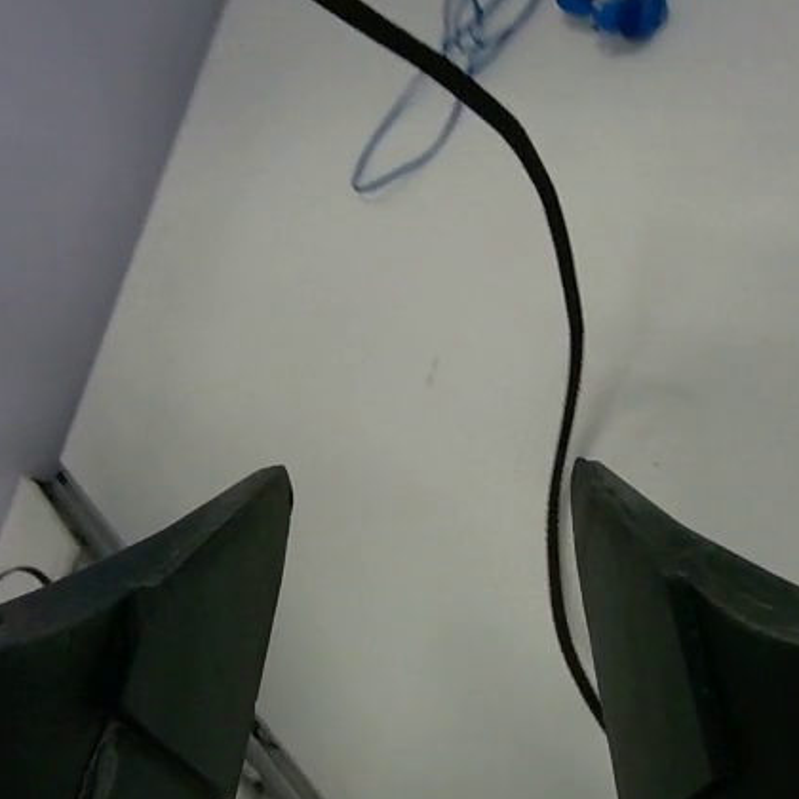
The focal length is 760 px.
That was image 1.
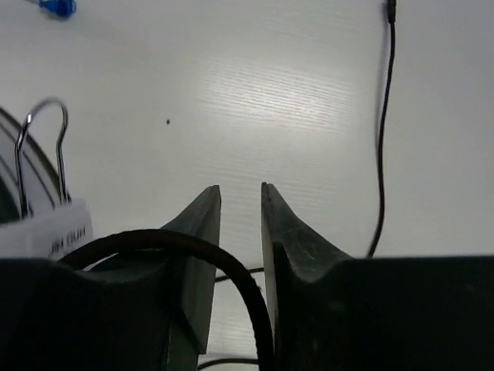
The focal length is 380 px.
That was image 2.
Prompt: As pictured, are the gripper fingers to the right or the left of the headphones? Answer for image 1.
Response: left

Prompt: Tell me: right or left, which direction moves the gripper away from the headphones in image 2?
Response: right

